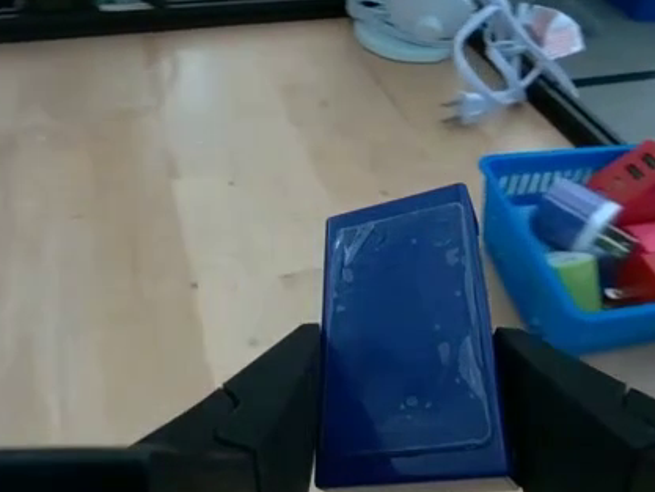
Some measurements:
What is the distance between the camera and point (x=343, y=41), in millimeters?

Roughly 484mm from the viewpoint.

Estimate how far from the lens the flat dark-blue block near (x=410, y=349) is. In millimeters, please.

I'd say 95mm.

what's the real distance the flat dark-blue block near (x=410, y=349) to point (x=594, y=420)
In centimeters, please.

roughly 3.7cm

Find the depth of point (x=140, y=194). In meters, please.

Estimated at 0.330m.

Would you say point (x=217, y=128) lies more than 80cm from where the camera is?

Nope.

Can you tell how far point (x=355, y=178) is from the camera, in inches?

Point (x=355, y=178) sits about 13.8in away.

